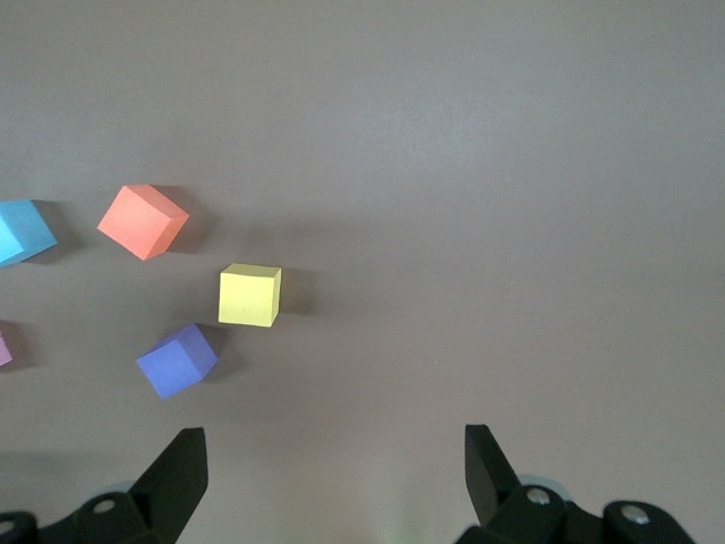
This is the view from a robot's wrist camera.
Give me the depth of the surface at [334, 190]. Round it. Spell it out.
Fifty-four centimetres.
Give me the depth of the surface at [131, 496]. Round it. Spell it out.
Eleven centimetres.
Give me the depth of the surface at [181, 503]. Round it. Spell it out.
Thirteen centimetres.
